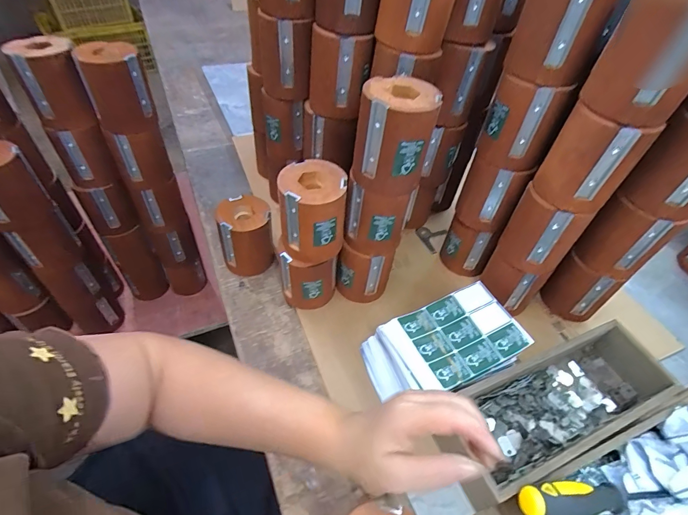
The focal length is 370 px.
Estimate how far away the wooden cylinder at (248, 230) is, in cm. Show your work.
Opposite edges: (245, 193), (245, 276)
Real size ≈ 12.8 cm
Size in the image = 276 − 193 = 83 px
Depth = focal length × real size / size in the image = 370 × 12.8 / 83 = 57.1 cm
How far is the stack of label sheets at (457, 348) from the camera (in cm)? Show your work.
Opposite edges: (372, 385), (517, 321)
Real size ≈ 20.3 cm
Size in the image = √((517 − 372)² + (385 − 321)²) = 158 px
Depth = focal length × real size / size in the image = 370 × 20.3 / 158 = 47.5 cm
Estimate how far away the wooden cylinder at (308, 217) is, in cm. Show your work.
Opposite edges: (312, 159), (312, 263)
Real size ≈ 12.7 cm
Size in the image = 263 − 159 = 104 px
Depth = focal length × real size / size in the image = 370 × 12.7 / 104 = 45.2 cm
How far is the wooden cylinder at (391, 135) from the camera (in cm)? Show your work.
Opposite edges: (407, 76), (374, 190)
Real size ≈ 12.9 cm
Size in the image = √((407 − 374)² + (190 − 76)²) = 119 px
Depth = focal length × real size / size in the image = 370 × 12.9 / 119 = 40.1 cm
